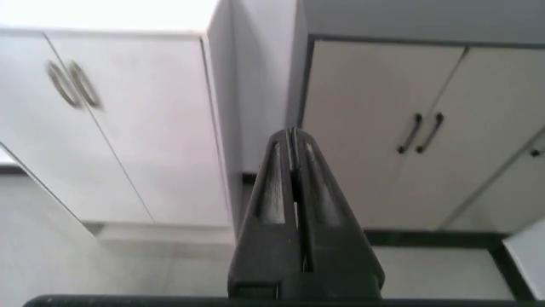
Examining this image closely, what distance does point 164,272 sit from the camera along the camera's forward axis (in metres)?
1.081

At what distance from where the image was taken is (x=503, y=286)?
1.123 metres

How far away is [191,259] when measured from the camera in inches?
43.94

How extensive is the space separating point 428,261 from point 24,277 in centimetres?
161.0

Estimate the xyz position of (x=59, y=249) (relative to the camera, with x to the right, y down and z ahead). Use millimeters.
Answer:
(-862, 396, 1119)

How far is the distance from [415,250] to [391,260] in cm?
12.5

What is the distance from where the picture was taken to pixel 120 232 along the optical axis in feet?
3.842

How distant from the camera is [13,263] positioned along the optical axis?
1.080 meters

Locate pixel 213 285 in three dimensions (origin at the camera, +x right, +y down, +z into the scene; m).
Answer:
(-0.223, 0.510, 1.061)

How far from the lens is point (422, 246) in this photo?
1209 millimetres

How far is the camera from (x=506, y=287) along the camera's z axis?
1119 millimetres

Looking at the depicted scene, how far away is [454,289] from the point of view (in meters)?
1.110

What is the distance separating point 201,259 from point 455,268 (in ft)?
3.458

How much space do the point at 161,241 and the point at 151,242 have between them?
0.041 metres

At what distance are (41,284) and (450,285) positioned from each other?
1.595 meters

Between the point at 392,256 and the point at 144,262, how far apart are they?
1027mm

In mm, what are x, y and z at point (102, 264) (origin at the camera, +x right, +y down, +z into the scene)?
(-669, 447, 1092)

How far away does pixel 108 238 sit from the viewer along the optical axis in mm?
1156
